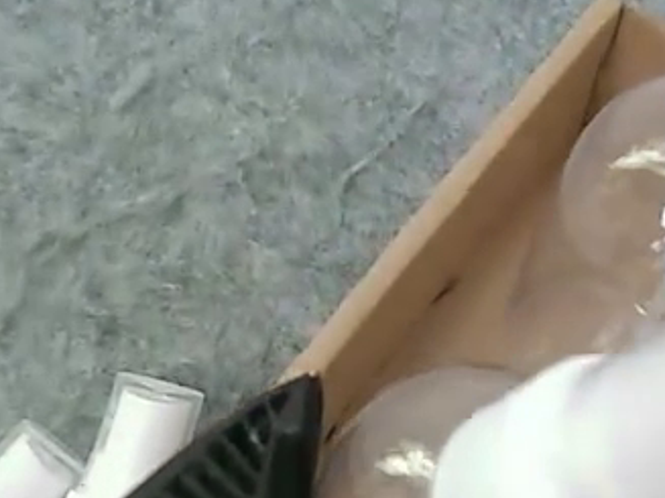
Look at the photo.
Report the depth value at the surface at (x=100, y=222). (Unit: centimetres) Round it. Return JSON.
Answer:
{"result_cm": 23}
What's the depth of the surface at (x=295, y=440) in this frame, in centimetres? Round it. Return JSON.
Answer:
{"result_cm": 12}
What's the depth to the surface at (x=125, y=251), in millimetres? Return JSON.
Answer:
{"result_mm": 230}
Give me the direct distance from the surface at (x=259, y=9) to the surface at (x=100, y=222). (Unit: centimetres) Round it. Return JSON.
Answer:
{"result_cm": 8}
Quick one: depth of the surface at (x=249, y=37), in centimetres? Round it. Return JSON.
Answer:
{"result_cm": 26}
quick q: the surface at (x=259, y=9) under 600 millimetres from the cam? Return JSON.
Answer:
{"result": true}
